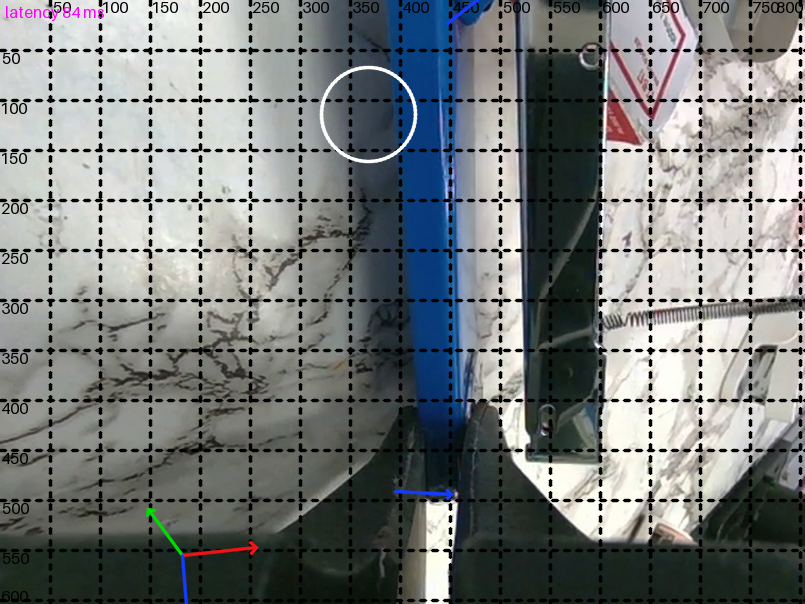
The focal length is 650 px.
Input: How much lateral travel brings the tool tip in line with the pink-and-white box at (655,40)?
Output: Just about 5.3 centimetres right.
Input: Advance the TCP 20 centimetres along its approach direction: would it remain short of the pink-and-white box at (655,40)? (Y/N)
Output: N.
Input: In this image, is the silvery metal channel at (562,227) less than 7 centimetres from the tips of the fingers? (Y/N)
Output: Y.
